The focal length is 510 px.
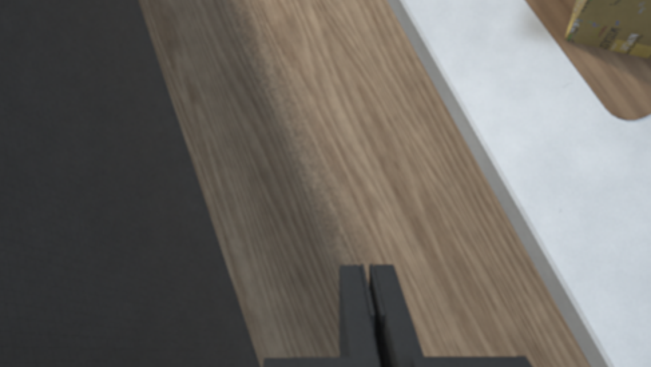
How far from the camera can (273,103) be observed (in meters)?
1.22

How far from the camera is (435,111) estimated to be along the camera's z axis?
1.17 metres

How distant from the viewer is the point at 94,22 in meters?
0.89

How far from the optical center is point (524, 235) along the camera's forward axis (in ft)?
0.99

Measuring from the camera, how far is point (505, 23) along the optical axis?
0.33 m

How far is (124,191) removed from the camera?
70.5cm

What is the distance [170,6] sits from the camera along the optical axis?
4.437 feet

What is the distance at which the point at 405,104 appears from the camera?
1179mm
